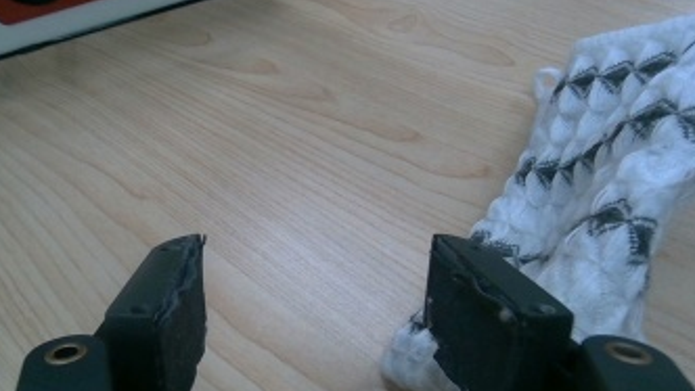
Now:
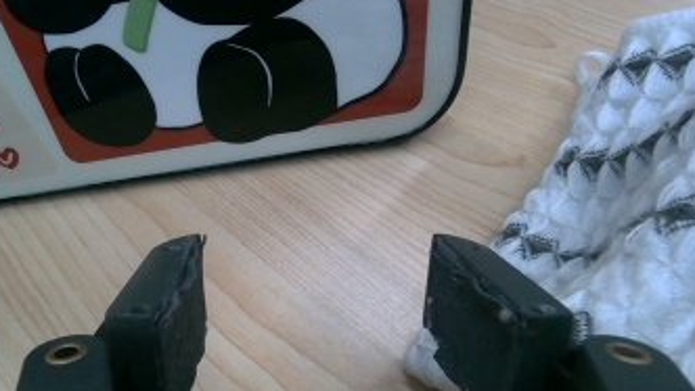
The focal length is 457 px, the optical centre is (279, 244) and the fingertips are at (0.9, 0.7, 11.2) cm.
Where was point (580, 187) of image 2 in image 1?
[537, 195]
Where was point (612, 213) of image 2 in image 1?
[563, 218]
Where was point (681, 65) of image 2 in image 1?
[619, 81]
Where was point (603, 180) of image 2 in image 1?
[557, 188]
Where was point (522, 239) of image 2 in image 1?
[486, 245]
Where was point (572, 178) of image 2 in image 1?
[530, 187]
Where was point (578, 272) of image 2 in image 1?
[534, 274]
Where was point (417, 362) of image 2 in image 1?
[394, 366]
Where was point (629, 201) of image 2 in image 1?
[576, 207]
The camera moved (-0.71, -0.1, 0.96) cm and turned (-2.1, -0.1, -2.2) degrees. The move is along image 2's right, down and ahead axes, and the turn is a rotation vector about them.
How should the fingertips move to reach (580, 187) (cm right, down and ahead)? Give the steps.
In image 1: (537, 195)
Lens distortion: small
With the camera's turn undone = (537, 195) rotated by (2.1, 0.1, 2.2) degrees = (541, 188)
Shift in x = 541 - 580 = -39 px
Pixels from centre = 541 - 279 = 262 px
Depth = (focal length × move right - pixels from centre × move ahead) / shift = (457 × (-0.71) - 262 × 0.96) / (-39) = (-324.47 - 251.52) / (-39) = -575.99 / (-39) = 14.8 cm
Right of the camera ≈ 9.9 cm
Down from the camera ≈ -1.9 cm
Offset = (right, down, depth) - fingertips = (9.9, -1.9, 14.8) - (0.9, 0.7, 11.2) = (9.0, -2.6, 3.6) cm
Is that point where the fingertips would close? no
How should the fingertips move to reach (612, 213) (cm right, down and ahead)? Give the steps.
In image 1: (563, 218)
Lens distortion: small
With the camera's turn undone = (563, 218) rotated by (2.1, 0.1, 2.2) degrees = (566, 212)
Shift in x = 566 - 612 = -46 px
Pixels from centre = 566 - 279 = 287 px
Depth = (focal length × move right - pixels from centre × move ahead) / shift = (457 × (-0.71) - 287 × 0.96) / (-46) = (-324.47 - 275.52) / (-46) = -599.99 / (-46) = 13.0 cm
Right of the camera = (x - centre x) × depth / focal length = (612 - 279) × 13.0 / 457 = 9.5 cm
Down from the camera = (y - centre y) × depth / focal length = (213 - 244) × 13.0 / 457 = -0.9 cm
Offset = (right, down, depth) - fingertips = (9.5, -0.9, 13.0) - (0.9, 0.7, 11.2) = (8.6, -1.6, 1.8) cm
Is that point where the fingertips would close? no
